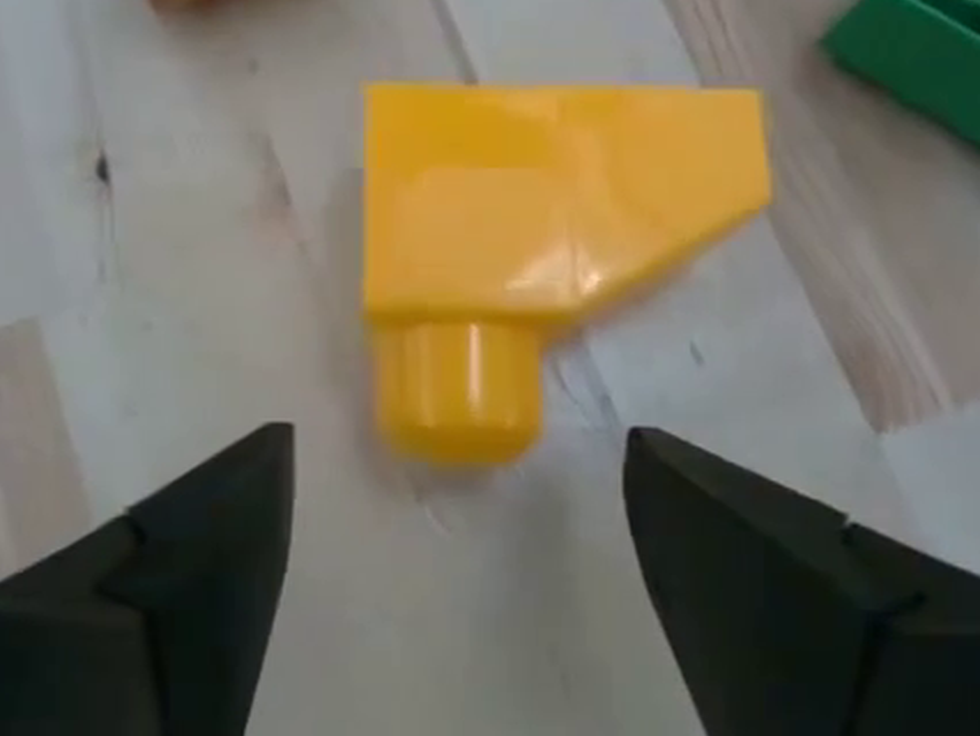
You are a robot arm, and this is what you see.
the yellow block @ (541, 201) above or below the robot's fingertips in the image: above
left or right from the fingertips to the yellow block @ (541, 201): right
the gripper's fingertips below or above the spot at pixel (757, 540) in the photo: above
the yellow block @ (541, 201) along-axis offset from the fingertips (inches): 0.6
